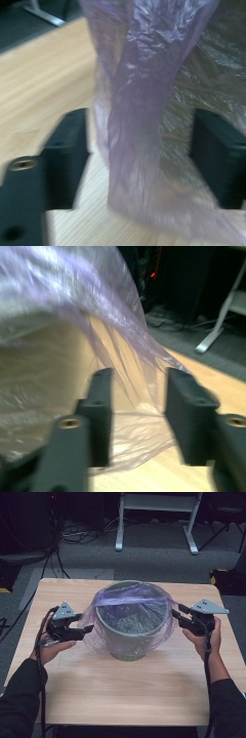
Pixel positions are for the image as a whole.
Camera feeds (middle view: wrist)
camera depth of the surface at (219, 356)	163.5 centimeters
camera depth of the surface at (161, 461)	25.1 centimeters
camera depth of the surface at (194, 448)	7.5 centimeters
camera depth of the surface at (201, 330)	191.3 centimeters
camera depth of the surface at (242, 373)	149.5 centimeters
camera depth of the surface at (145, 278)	183.2 centimeters
